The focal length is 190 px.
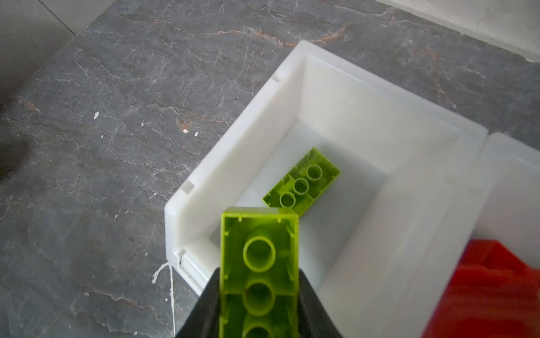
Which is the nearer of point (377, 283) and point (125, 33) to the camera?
point (377, 283)

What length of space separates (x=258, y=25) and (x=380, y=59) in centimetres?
15.7

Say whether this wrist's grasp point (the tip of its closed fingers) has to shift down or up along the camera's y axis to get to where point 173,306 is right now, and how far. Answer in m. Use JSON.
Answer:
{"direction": "down", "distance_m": 0.064}

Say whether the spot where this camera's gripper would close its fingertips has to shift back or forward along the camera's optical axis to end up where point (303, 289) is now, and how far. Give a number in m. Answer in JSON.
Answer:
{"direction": "back", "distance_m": 0.022}

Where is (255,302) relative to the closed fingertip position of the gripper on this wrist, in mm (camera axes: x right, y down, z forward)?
(-1, 2, -16)

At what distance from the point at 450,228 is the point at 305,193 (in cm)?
8.5

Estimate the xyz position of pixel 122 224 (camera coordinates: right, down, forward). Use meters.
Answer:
(-0.143, 0.054, 0.197)

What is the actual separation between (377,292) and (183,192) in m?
0.11

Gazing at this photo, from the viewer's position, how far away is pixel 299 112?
188 millimetres

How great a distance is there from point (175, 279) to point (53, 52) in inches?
18.00

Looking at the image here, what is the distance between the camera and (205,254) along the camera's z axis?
14.5 centimetres

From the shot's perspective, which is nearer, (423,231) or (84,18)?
(423,231)

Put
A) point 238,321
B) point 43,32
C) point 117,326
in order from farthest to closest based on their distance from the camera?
point 43,32
point 117,326
point 238,321

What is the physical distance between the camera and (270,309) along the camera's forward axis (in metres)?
0.08

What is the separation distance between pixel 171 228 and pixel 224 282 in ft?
0.19

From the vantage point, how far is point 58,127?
0.25 meters

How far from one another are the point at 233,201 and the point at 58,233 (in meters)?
0.20

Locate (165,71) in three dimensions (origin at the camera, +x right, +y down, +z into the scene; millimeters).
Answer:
(-124, -121, 250)

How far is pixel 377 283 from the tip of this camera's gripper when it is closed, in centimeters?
5.8

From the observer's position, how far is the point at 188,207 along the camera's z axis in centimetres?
11.2

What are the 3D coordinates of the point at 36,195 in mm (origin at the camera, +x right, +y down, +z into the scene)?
(-263, 28, 222)

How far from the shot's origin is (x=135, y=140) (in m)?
0.23

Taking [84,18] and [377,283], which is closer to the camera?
[377,283]

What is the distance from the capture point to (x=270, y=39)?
243 mm

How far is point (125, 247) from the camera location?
0.622 feet

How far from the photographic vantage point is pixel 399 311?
0.08 m

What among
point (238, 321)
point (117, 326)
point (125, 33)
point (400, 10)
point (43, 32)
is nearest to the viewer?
point (238, 321)
